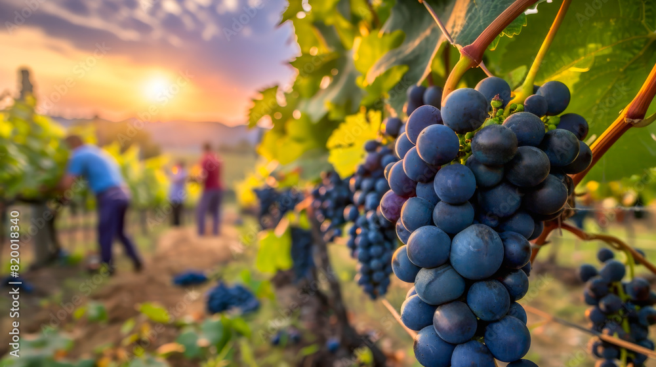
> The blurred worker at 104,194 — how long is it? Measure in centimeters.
I'd say 167 centimeters.
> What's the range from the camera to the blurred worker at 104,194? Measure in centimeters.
Looks like 454 centimeters.
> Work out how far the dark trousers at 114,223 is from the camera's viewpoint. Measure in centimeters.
Around 465 centimeters.
